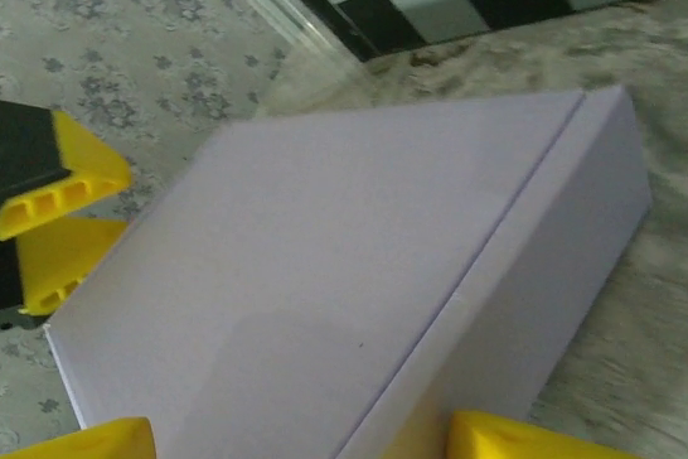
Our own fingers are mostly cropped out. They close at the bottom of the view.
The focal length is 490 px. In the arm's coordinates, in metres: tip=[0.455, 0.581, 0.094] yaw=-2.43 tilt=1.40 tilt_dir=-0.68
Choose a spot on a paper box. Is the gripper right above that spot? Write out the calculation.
Paper box: at (355, 276)
Going straight down, the gripper lands at: (306, 442)
Offset right in the image ≈ 0.016 m
Offset up in the image ≈ 0.037 m
Image right, in the arm's axes = (cos(yaw), sin(yaw)) = (cos(-2.43), sin(-2.43)) = (-0.757, -0.653)
Image up, in the arm's axes = (-sin(yaw), cos(yaw)) = (0.653, -0.757)
Move = offset right * image right + offset up * image up = 0.016 * (-0.757, -0.653) + 0.037 * (0.653, -0.757) = (0.012, -0.038) m
New position = tip + move = (0.455, 0.581) + (0.012, -0.038) = (0.467, 0.543) m
Length of the move = sqrt(0.012^2 + (-0.038)^2) = 0.040 m
Lined up (within 0.02 m)? 0.040 >= 0.02, so no
